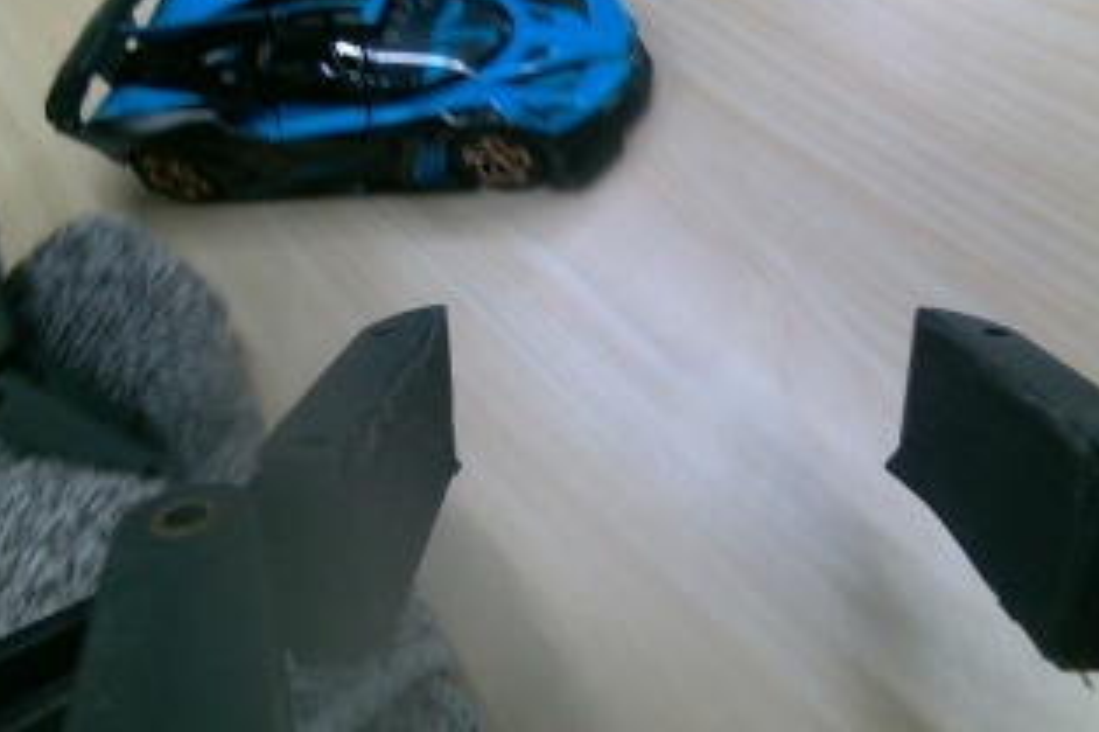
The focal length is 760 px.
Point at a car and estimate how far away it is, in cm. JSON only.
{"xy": [446, 75], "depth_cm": 18.2}
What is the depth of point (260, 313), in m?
0.186
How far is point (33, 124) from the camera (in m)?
0.244
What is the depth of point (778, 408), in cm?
15.1
